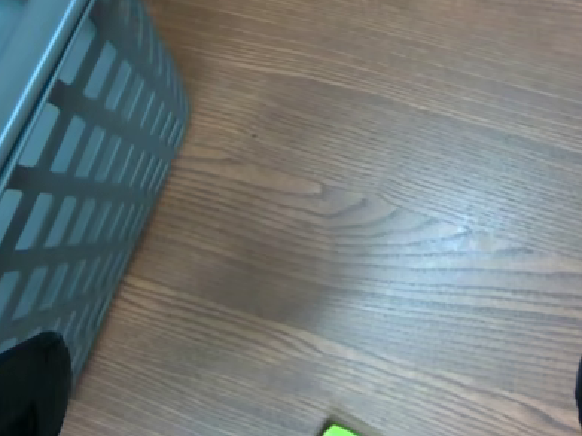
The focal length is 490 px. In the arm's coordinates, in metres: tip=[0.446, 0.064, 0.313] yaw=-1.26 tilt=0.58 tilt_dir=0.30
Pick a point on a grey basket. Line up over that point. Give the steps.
Grey basket: pixel (14, 104)
Where the gripper would land: (313, 275)
Error right in the image ≈ -0.094 m
Error up in the image ≈ 0.066 m
Image right, in the arm's axes = (cos(yaw), sin(yaw)) = (cos(-1.26), sin(-1.26)) = (0.306, -0.952)
Image up, in the arm's axes = (-sin(yaw), cos(yaw)) = (0.952, 0.306)
Move = error right × image right + error up × image up = -0.094 × (0.306, -0.952) + 0.066 × (0.952, 0.306) = (0.034, 0.110) m
Goal = tip + move = (0.446, 0.064) + (0.034, 0.110) = (0.480, 0.174) m
Distance to move = √(0.034² + 0.110²) = 0.115 m
Lined up to begin with (within 0.02 m)? 0.115 ≥ 0.02, so no
